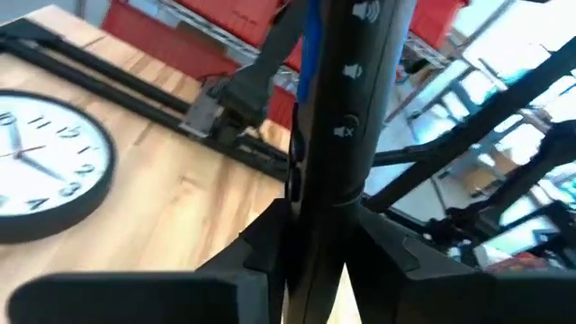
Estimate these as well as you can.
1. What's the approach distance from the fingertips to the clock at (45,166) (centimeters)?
I'd say 25.8 centimeters.
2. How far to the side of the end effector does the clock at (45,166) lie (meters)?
Just about 0.334 meters to the left.
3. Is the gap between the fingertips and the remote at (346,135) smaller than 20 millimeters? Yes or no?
no
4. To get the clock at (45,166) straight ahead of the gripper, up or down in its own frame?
Move the gripper down.
